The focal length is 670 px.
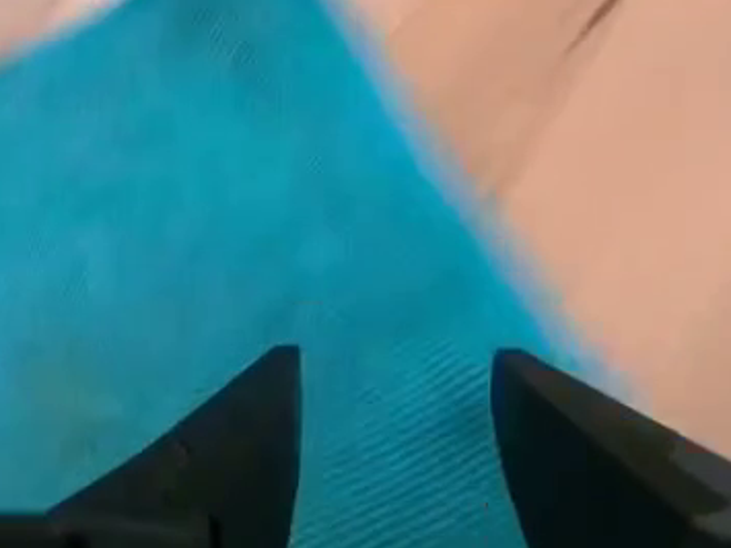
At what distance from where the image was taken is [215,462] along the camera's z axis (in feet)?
0.249

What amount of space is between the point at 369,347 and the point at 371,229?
26 millimetres

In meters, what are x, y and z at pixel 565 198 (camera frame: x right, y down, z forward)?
(0.041, -0.016, 0.142)

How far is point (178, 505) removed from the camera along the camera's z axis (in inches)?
2.58

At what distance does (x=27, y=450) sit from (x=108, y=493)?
76 millimetres

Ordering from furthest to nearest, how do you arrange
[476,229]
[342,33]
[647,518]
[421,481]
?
[342,33]
[476,229]
[421,481]
[647,518]

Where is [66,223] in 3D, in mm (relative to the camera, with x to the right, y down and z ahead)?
(-67, -11, 147)

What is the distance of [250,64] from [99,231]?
0.177 feet

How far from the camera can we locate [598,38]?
16.0cm

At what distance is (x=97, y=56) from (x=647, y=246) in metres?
0.138

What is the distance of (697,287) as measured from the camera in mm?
131

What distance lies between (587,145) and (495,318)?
0.046 m

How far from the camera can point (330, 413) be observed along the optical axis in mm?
124

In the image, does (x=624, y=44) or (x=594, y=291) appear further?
(x=624, y=44)

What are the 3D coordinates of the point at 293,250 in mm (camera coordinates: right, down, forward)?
(-15, -5, 139)

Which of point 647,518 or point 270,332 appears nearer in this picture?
point 647,518

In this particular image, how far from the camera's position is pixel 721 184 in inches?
5.52

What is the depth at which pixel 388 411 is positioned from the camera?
0.123 meters

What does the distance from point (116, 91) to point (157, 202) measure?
3.6 centimetres

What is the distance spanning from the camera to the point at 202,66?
16.3 centimetres

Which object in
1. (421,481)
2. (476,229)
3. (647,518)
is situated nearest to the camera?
(647,518)

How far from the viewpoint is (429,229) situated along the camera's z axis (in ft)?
0.456

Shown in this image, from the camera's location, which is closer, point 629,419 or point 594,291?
point 629,419
